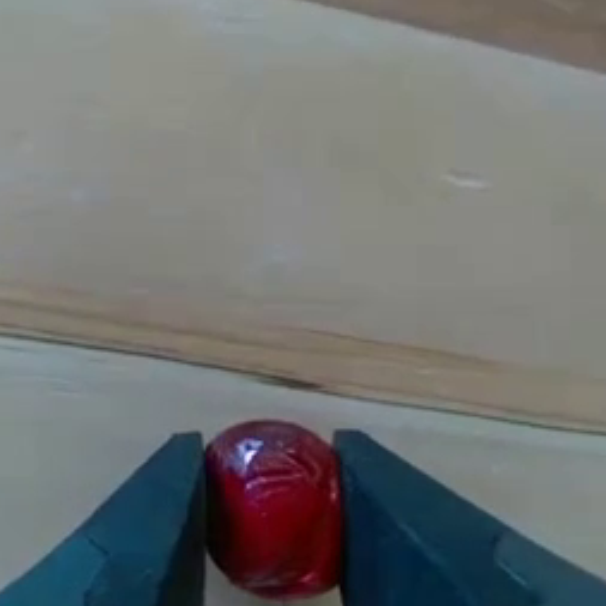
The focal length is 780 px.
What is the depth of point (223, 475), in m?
0.098
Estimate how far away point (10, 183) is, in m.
0.107
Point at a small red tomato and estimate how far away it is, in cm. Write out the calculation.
Location: (274, 470)
Opposite edges: (274, 422), (274, 597)
Apparent size = 597 − 422 = 175 px
Real size ≈ 2.2 cm
Distance from the camera = focal length × real size / apparent size = 780 × 2.2 / 175 = 9.8 cm
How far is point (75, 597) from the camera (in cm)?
6.2
